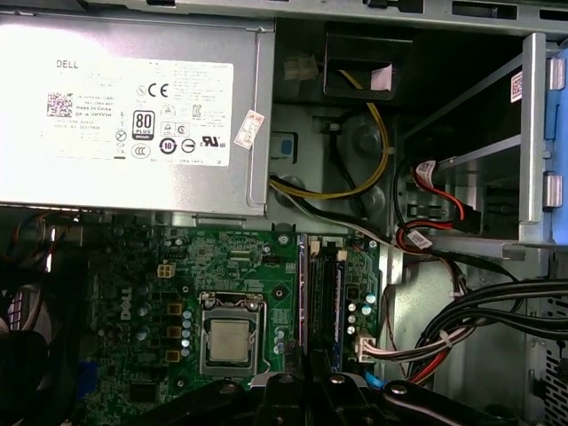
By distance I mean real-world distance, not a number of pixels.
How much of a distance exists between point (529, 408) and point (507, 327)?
0.07 meters

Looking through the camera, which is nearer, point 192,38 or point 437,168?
point 192,38

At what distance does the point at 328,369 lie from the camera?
0.12 metres

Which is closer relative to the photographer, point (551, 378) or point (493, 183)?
point (493, 183)

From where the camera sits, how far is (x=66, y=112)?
141mm

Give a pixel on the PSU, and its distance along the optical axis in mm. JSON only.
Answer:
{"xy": [133, 107], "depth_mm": 142}

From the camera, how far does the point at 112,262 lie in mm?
279

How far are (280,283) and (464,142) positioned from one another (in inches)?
6.54

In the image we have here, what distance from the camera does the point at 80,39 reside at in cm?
14.1

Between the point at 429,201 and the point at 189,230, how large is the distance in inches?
7.91

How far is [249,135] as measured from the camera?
0.469ft

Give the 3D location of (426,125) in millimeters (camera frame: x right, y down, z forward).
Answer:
(103, -66, 253)

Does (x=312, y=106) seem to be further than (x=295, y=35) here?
Yes

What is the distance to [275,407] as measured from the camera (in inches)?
3.54

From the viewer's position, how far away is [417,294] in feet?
0.99

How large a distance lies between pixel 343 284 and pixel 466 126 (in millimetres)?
139

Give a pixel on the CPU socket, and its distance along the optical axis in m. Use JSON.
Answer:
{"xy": [228, 342], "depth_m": 0.276}

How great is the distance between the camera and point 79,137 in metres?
0.14

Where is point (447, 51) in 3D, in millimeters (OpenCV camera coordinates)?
(76, -77, 162)
